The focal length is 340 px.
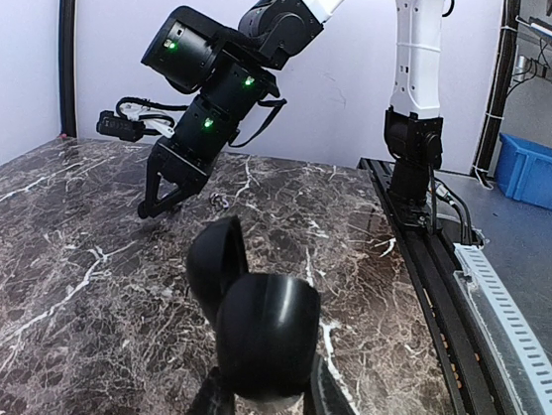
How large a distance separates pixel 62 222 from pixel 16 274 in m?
0.110

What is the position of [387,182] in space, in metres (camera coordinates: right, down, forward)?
(0.205, -0.045, 0.600)

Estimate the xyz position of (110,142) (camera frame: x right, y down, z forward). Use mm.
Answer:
(-362, -141, 675)

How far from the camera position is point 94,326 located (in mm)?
242

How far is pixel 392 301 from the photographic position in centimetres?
31.7

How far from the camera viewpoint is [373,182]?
611mm

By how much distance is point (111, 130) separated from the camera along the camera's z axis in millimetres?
336

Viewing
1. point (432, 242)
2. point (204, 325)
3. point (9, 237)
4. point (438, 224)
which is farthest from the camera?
point (438, 224)

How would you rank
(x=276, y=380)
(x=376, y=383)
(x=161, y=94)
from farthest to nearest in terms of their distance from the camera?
(x=161, y=94), (x=376, y=383), (x=276, y=380)

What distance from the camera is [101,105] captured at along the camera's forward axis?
73.3 centimetres

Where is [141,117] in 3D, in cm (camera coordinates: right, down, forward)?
(-14.3, -9.5, 33.3)

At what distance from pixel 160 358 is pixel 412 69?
440 millimetres

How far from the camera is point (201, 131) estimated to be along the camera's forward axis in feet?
1.088

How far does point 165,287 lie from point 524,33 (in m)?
0.894

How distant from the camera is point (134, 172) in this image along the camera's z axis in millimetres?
537

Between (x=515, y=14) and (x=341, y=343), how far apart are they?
751mm

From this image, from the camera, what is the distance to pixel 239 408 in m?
0.200

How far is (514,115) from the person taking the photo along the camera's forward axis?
28.37 inches

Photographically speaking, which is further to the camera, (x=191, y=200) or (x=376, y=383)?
(x=191, y=200)

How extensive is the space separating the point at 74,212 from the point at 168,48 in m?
0.259

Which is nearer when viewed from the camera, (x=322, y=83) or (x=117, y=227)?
(x=117, y=227)

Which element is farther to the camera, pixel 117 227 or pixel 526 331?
pixel 117 227

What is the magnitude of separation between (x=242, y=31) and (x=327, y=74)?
37.2cm
